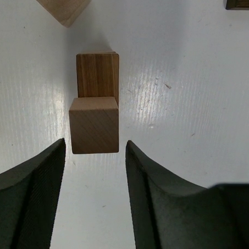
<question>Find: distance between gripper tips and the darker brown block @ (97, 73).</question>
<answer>5 centimeters</answer>
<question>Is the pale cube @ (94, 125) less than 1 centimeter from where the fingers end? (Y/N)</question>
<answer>N</answer>
